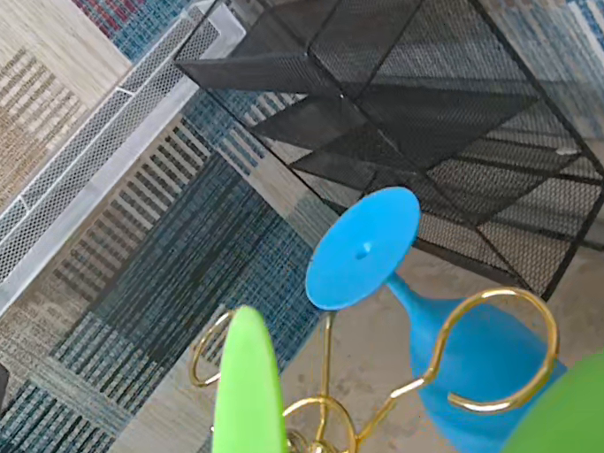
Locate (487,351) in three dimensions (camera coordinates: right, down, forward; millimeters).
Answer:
(101, 62, 338)

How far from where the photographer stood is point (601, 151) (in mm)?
554

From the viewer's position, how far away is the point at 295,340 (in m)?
0.914

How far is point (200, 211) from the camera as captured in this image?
0.806m

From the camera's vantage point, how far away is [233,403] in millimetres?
114

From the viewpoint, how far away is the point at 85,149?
69.4 centimetres

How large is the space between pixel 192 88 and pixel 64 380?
0.384 metres

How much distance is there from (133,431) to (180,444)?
7.3cm

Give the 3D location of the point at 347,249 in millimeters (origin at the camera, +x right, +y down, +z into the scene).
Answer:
(24, 10, 329)

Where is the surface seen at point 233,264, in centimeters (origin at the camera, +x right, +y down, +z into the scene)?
(-9.7, 4.6, 84.2)

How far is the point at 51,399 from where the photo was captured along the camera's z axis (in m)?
0.764

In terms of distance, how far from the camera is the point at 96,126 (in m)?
0.701

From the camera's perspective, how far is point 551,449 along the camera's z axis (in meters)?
0.130

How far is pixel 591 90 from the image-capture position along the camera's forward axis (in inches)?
19.68
